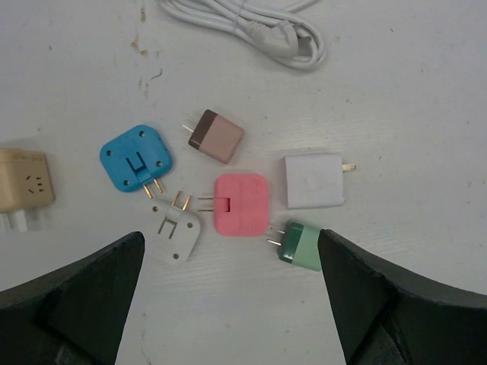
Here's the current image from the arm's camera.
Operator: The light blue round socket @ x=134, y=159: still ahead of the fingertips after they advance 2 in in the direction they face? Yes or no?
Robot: yes
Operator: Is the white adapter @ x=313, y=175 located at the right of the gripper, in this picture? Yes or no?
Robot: yes
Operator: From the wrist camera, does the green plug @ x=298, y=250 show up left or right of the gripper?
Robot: right
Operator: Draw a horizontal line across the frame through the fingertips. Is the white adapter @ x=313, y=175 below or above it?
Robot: above
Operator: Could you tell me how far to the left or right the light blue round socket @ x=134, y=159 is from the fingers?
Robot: left 4.3 in
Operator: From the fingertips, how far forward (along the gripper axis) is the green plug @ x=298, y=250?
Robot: 2.6 in
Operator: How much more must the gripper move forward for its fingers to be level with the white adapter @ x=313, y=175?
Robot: 4.6 in
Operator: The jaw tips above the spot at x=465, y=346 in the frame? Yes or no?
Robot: yes
